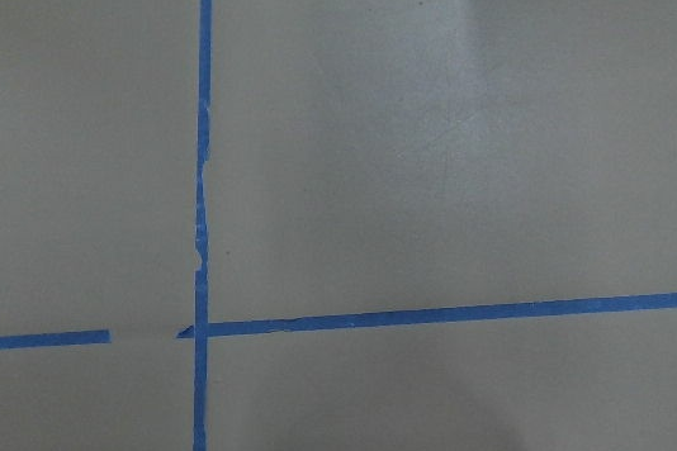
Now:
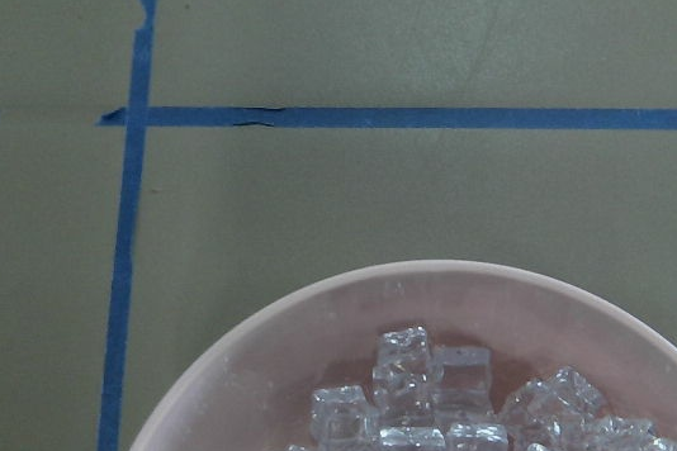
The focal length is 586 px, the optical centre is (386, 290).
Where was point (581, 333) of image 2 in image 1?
out of view
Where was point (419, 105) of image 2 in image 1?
[385, 310]
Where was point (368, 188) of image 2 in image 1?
[355, 369]
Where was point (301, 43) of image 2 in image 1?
[304, 273]
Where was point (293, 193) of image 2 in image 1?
[306, 376]
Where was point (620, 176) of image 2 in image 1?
[523, 350]
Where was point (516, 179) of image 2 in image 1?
[453, 357]
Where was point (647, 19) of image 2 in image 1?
[535, 238]
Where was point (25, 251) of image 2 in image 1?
[136, 427]
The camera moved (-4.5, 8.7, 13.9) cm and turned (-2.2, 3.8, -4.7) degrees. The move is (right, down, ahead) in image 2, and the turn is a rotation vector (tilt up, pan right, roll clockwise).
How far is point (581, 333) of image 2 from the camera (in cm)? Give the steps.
Same point in image 1: out of view, so can't triangulate
Depth: about 18.6 cm
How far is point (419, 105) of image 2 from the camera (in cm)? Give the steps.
Same point in image 1: (385, 310)
Lens distortion: small
Without the rotation = (385, 310) rotated by (2.2, -3.8, 4.7) degrees = (345, 286)
Disparity in y = 286 - 105 = 181 px
Pixels from centre = 286 - 290 = -4 px
Depth = (focal length * move down - pixels from centre * move ahead) / disparity = (586 * 8.7 - (-4) * 13.9) / 181 = (5098.2 - (-55.6)) / 181 = 5153.8 / 181 = 28.5 cm
